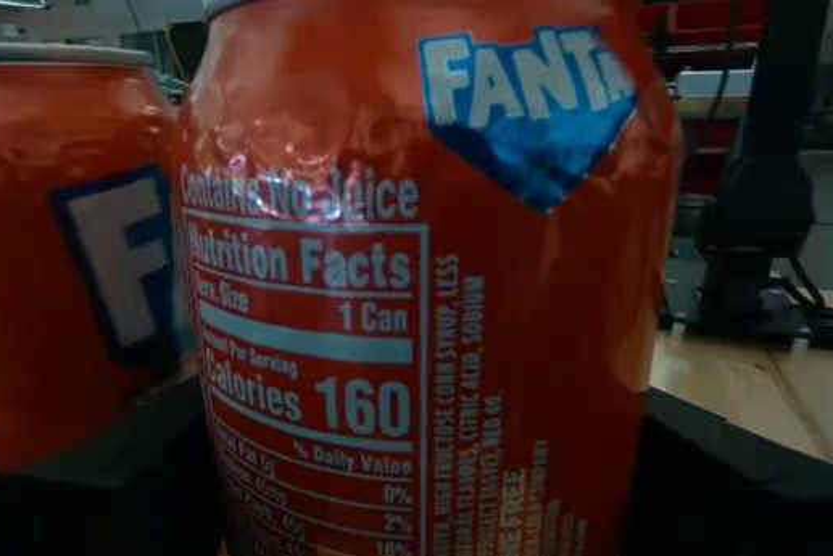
Which vertical rule-of-thirds line is the orange can seen at (12, 216) nearer to: left or right?
1: right 2: left

2

To make space for a caption beside the red can seen at (427, 145), away from the orange can seen at (12, 216), should the image be padded on the right or left edge?
1: left 2: right

2

